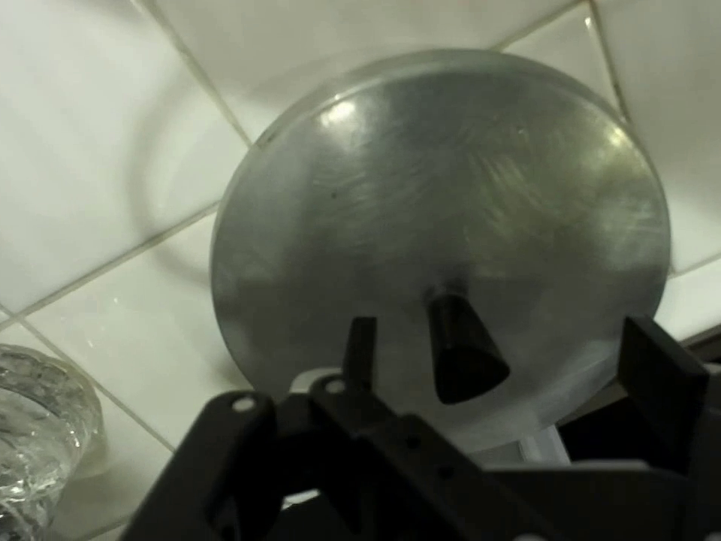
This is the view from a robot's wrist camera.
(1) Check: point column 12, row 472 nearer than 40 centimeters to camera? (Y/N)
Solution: Y
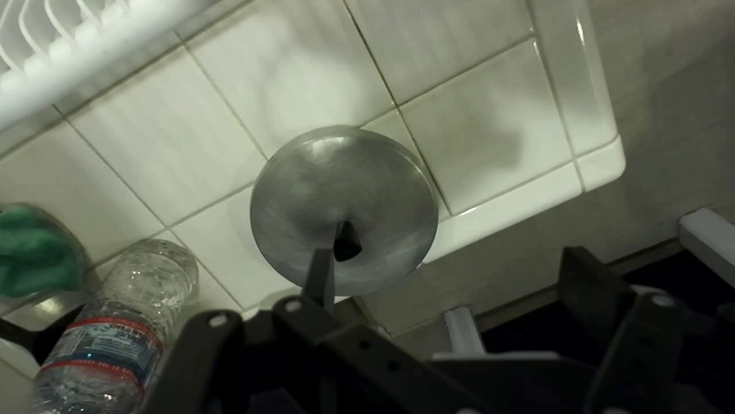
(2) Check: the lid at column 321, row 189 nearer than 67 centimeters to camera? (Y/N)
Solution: Y
